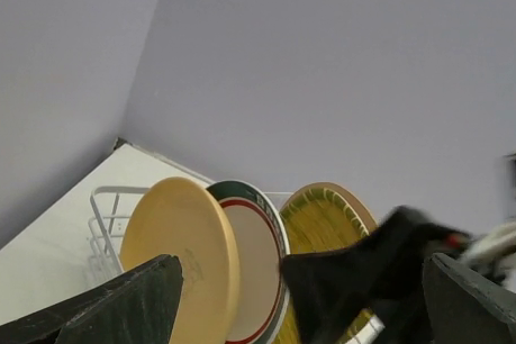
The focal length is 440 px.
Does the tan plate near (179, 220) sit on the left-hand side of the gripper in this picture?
yes
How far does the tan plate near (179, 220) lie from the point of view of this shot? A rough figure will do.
Relative to the camera, the tan plate near (179, 220) sits at a depth of 43cm.
